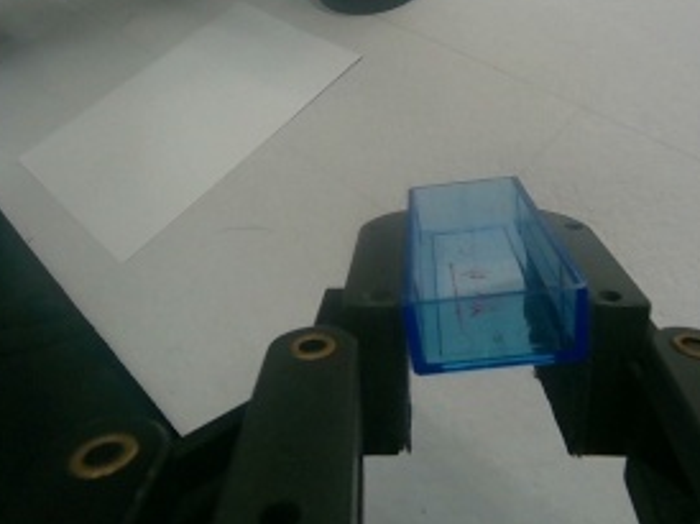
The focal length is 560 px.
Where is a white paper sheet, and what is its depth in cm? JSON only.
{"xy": [144, 152], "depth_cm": 26.6}
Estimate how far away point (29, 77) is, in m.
0.315
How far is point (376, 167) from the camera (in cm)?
23.8
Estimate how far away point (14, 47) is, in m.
0.335
